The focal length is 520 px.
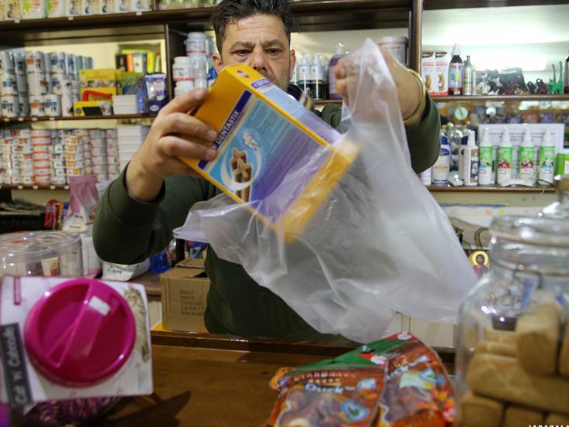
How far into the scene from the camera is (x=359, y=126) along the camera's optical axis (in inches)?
28.7

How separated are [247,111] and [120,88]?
2.27 metres

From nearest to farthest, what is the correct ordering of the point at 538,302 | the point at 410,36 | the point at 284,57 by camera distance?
the point at 538,302, the point at 284,57, the point at 410,36

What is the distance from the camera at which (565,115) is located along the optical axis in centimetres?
244

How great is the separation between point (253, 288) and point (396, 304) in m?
0.47

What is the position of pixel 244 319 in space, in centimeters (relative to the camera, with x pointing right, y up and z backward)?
(-9, -24, -118)

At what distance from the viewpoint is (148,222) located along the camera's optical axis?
990mm

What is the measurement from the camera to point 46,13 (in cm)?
264

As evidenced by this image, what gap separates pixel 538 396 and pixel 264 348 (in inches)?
17.4

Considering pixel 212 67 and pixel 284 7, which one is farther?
pixel 212 67

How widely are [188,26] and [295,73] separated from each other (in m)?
0.61

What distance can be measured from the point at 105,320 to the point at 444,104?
226 cm

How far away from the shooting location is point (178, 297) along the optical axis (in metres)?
2.31

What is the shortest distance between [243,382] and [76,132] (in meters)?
2.37

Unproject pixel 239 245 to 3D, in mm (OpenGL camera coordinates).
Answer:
(-68, -48, -780)

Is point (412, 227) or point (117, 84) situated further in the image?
point (117, 84)

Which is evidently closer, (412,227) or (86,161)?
(412,227)

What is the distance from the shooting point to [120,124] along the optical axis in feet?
9.66

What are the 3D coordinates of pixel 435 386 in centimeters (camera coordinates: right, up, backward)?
(17, -20, -58)

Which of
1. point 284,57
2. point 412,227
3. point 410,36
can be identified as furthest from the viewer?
point 410,36

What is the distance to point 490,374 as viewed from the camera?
0.50 metres

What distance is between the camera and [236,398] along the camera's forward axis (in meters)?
0.68

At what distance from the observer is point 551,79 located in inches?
93.1
